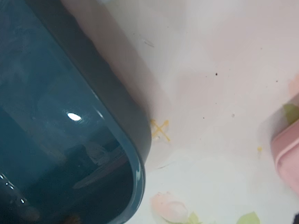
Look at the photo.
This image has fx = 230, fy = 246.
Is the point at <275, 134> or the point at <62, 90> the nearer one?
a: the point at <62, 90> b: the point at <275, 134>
b
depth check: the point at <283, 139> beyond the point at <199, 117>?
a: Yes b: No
b
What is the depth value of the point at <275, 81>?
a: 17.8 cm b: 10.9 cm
a
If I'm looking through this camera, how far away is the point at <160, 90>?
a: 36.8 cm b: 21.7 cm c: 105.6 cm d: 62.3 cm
b
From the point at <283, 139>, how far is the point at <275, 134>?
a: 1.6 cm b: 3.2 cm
a
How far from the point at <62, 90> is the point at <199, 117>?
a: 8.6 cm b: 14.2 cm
b
